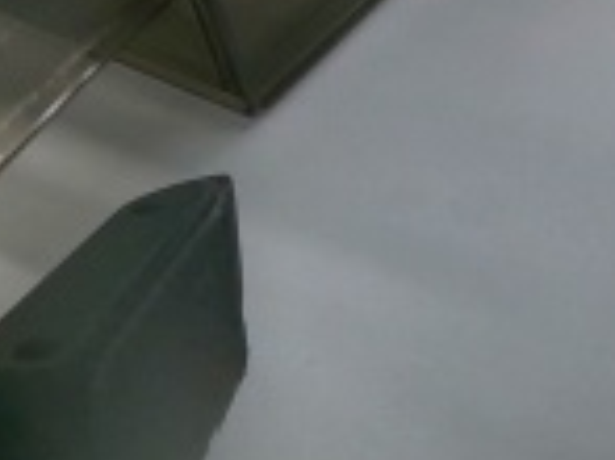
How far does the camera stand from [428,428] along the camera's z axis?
146 millimetres

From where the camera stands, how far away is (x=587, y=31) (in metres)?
0.19

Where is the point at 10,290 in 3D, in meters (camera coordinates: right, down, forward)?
(-0.054, 0.011, 0.185)

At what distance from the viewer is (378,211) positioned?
17.6 centimetres

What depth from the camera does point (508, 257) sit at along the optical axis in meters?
0.16

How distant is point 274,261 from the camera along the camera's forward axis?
0.17 m

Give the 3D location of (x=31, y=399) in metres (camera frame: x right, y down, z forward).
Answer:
(-0.018, 0.012, 0.069)

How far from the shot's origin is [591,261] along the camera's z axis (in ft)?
0.52

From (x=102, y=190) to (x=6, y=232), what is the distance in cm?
2.0

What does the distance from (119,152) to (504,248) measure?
0.09m

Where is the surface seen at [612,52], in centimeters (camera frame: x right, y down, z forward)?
(6.6, -3.9, 18.8)

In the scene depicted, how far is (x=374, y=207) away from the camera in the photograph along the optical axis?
17.7cm

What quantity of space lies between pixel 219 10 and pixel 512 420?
9.4 cm

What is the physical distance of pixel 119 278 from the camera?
0.08 meters

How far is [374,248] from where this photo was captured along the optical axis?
0.17 m

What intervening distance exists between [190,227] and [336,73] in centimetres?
12.0
